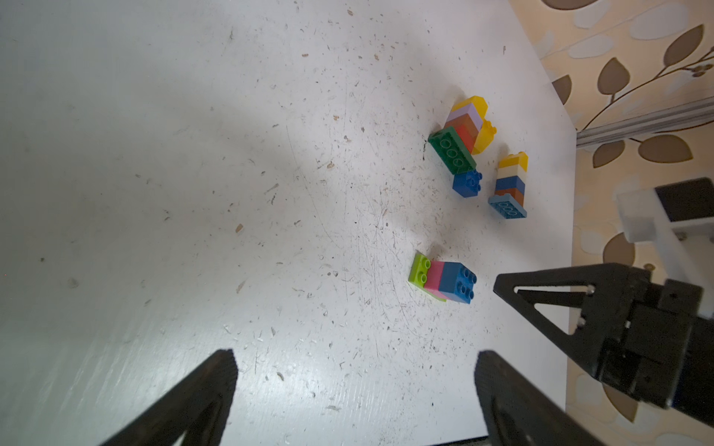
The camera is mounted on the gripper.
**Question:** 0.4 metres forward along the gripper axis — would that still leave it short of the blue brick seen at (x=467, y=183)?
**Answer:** no

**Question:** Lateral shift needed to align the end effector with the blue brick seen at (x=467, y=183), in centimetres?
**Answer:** right: 14.7 centimetres

